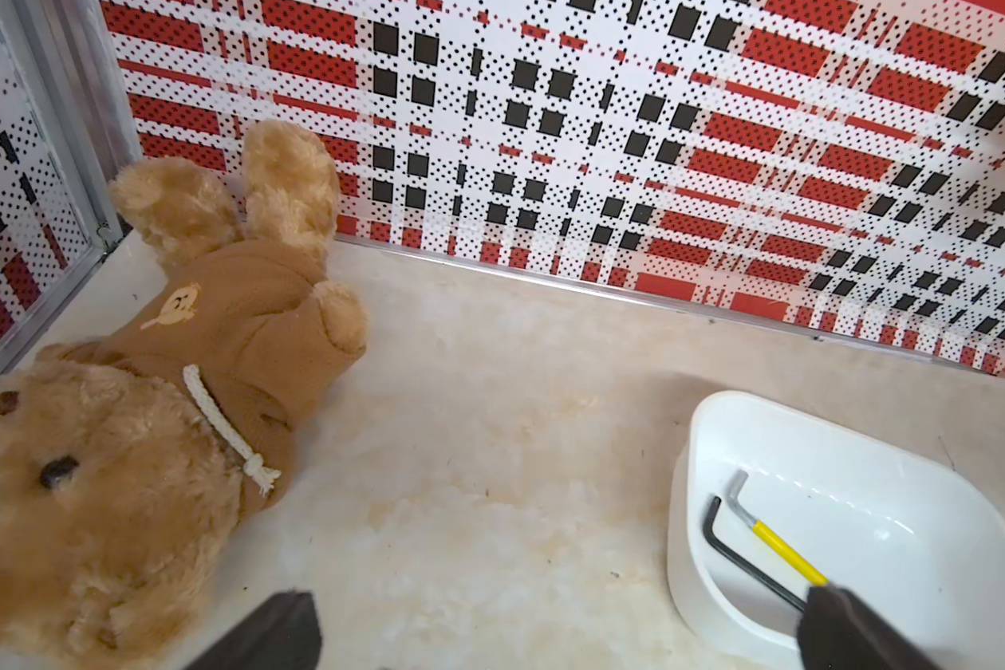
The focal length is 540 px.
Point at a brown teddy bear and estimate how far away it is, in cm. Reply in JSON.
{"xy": [126, 443], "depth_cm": 24.5}
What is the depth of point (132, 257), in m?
0.44
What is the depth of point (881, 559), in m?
0.42
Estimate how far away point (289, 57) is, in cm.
42.9
